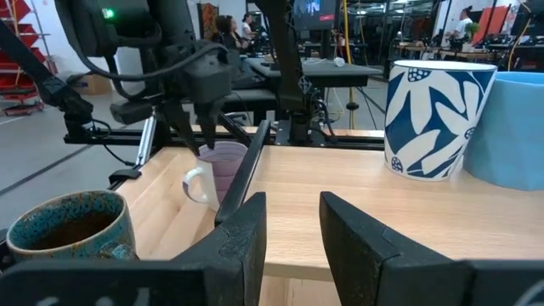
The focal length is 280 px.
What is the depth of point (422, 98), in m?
0.24
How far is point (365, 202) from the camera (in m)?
0.24
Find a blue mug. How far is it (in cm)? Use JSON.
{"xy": [505, 150], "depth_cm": 25.3}
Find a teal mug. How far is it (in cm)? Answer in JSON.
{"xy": [78, 226], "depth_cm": 31.2}
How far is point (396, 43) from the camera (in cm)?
480.8
